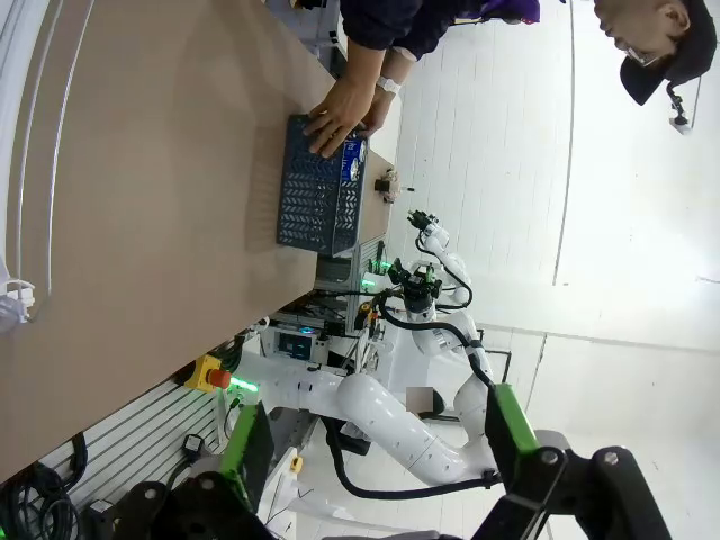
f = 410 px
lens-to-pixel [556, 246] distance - 4.21 m
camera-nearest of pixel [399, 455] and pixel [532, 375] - pixel [399, 455]
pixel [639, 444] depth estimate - 4.09 m
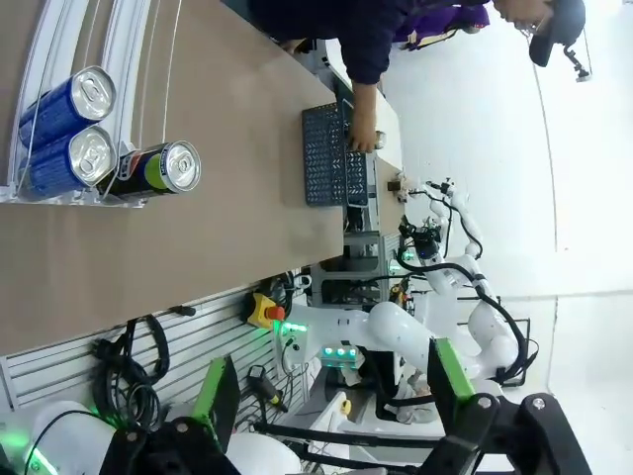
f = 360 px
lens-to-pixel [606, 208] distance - 3.51 m
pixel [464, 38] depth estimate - 4.09 m
